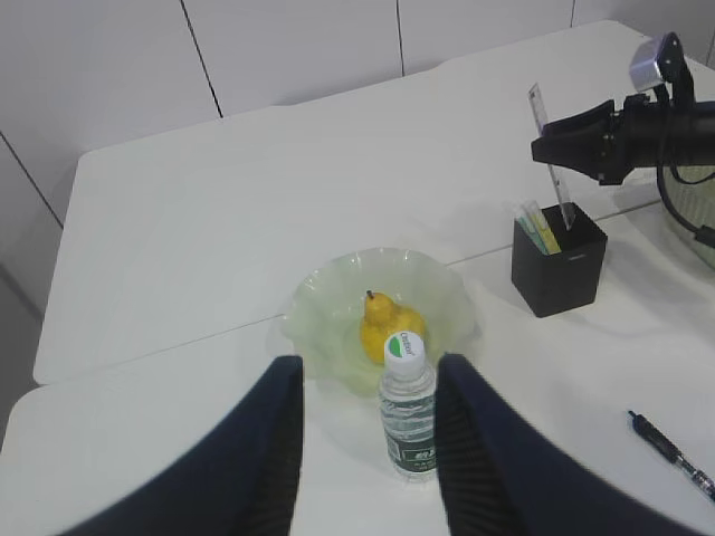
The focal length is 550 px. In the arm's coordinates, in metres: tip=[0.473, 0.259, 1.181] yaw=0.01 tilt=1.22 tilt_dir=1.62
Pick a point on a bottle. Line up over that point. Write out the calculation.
Bottle: at (408, 384)
Spot straight below the gripper: below the picture
Offset right in the picture ~ 0.008 m
Offset up in the picture ~ 0.187 m
Picture right, in the arm's axes = (cos(yaw), sin(yaw)) = (cos(0.01), sin(0.01)) = (1.000, 0.010)
Picture up, in the arm's axes = (-sin(yaw), cos(yaw)) = (-0.010, 1.000)
Move = offset right * picture right + offset up * picture up = 0.008 * (1.000, 0.010) + 0.187 * (-0.010, 1.000) = (0.006, 0.187) m
Goal = tip + move = (0.473, 0.259) + (0.006, 0.187) = (0.479, 0.446) m
Distance to move = sqrt(0.006**2 + 0.187**2) = 0.187 m
Lined up before the move (within 0.02 m)? 0.187 >= 0.02, so no
